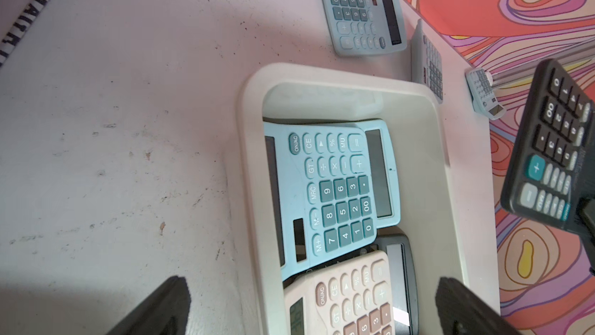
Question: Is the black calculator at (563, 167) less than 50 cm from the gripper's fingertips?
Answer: Yep

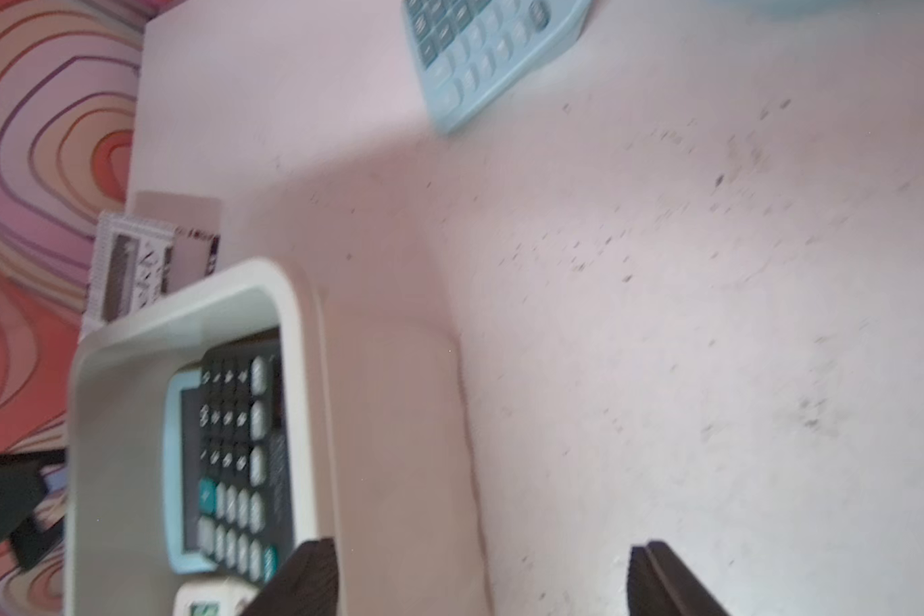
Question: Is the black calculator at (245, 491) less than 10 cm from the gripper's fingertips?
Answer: Nope

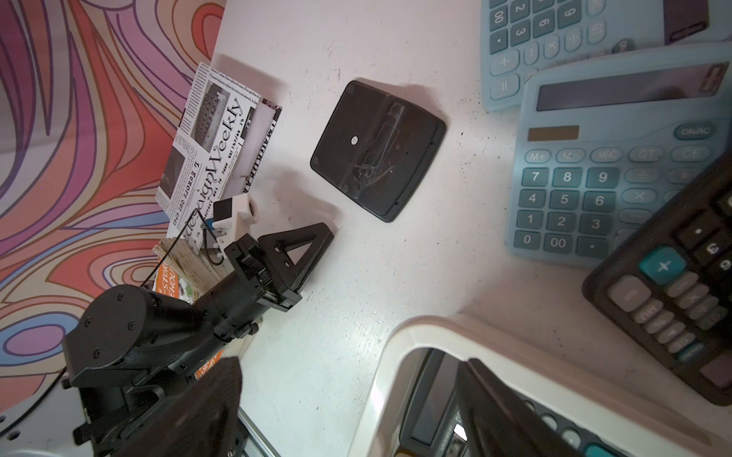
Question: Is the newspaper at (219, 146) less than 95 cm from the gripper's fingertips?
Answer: Yep

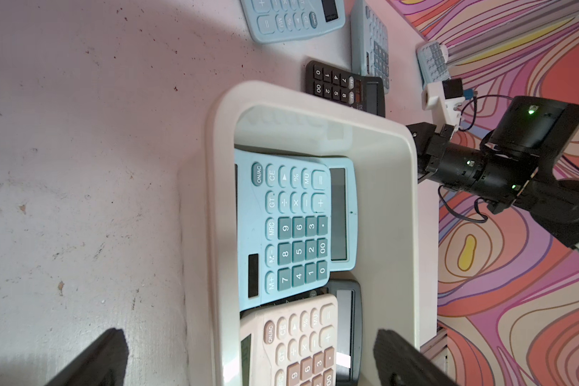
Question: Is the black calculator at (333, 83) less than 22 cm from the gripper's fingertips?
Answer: Nope

